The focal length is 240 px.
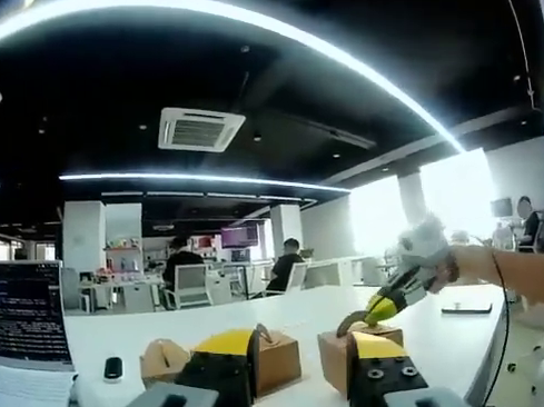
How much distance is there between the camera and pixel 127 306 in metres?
2.435

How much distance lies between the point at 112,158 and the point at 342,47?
11.230 ft

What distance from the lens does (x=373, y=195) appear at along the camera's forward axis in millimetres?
4899

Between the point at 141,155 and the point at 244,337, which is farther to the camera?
the point at 141,155

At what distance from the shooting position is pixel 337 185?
17.186ft

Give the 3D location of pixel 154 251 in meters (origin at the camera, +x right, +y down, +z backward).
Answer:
(-2.988, 1.134, -5.283)

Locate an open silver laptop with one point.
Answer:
(26,346)

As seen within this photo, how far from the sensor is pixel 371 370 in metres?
0.059

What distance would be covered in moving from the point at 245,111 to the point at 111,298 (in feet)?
14.732

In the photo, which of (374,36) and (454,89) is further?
(454,89)

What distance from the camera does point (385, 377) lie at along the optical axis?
54 millimetres

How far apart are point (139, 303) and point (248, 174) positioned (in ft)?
9.954

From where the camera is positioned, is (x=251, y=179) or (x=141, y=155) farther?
(x=251, y=179)

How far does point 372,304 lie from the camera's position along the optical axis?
30.3 centimetres

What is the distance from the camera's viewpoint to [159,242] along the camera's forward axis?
5.495 m

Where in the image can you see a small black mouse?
[114, 367]

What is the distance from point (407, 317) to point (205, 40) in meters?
2.316

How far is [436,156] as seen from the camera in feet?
12.202

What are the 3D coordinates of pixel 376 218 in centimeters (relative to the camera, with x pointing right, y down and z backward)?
(226.8, 30.2, -475.0)
